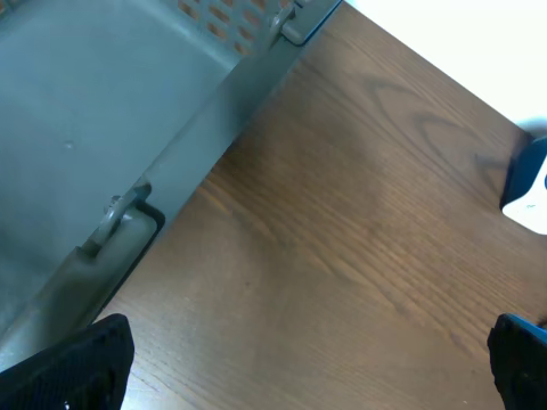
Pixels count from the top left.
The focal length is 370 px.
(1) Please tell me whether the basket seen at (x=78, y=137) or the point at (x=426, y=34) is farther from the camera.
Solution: The point at (x=426, y=34).
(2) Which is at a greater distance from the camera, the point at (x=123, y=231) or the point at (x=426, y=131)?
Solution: The point at (x=426, y=131).
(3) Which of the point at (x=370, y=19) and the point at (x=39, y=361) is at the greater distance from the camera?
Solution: The point at (x=370, y=19).
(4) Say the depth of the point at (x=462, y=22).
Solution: About 461 millimetres.
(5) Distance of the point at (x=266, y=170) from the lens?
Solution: About 429 millimetres.
